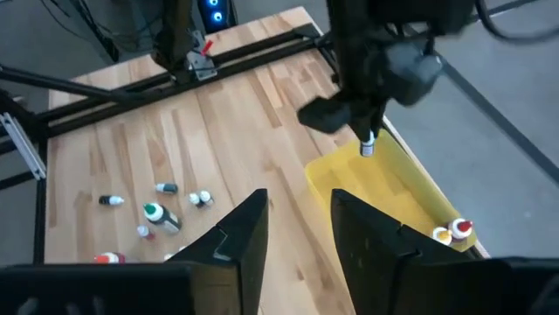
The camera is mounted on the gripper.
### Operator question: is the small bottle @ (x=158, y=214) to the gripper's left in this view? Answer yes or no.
yes

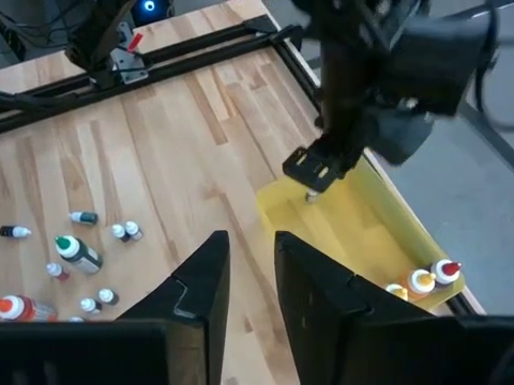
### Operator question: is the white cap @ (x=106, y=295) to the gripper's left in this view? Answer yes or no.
yes

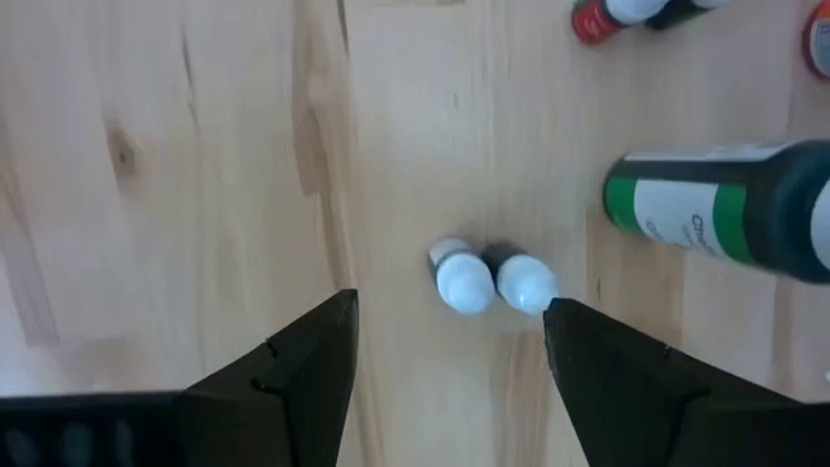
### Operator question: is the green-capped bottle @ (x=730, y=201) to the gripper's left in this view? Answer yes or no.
no

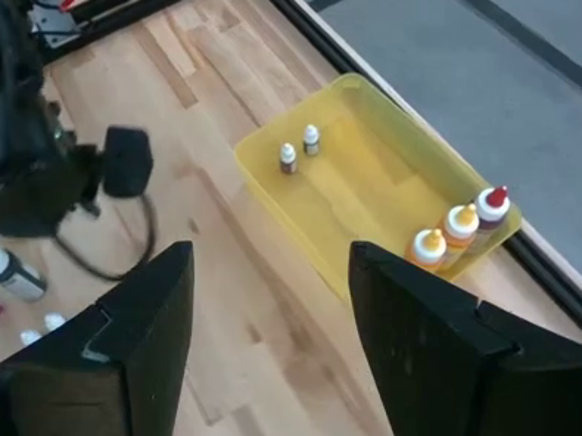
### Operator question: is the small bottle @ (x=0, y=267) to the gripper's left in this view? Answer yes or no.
yes

